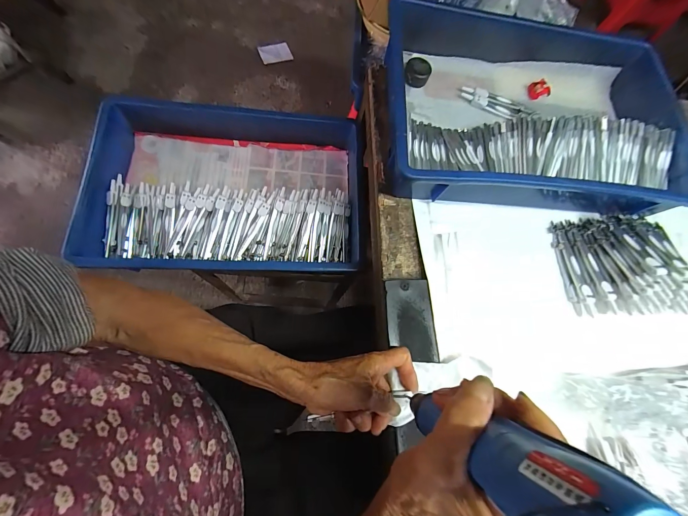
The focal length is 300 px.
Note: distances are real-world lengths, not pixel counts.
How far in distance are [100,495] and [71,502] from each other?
0.063 feet

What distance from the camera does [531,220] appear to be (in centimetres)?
40.8

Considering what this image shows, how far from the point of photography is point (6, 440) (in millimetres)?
166

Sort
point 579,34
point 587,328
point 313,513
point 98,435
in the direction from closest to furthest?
point 98,435 → point 313,513 → point 587,328 → point 579,34

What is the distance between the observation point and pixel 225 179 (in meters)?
0.565

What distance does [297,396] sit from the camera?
10.22 inches

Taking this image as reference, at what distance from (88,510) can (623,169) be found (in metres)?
0.642

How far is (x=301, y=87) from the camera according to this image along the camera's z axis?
1.285m

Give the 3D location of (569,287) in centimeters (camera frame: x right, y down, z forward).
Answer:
(29.3, 3.9, 38.3)

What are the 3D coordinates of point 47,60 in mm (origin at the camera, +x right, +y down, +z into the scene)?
(-1249, -833, 1245)

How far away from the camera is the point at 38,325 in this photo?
0.208 m

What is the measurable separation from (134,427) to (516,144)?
0.514 m

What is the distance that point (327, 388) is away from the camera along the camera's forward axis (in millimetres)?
255

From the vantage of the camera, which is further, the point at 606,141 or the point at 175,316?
the point at 606,141

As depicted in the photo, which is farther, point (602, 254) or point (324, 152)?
point (324, 152)

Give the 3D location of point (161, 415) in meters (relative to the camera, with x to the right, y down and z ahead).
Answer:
(-0.161, 0.139, 0.261)

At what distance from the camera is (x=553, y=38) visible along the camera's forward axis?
43.7cm

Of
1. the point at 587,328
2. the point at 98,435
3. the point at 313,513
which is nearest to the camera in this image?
the point at 98,435

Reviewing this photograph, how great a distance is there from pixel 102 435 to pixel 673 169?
0.703 metres

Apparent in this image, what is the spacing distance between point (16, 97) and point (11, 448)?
1702mm

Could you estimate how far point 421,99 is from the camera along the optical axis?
0.441m

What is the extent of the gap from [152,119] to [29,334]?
18.66 inches

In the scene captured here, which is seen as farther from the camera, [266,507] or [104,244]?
[104,244]
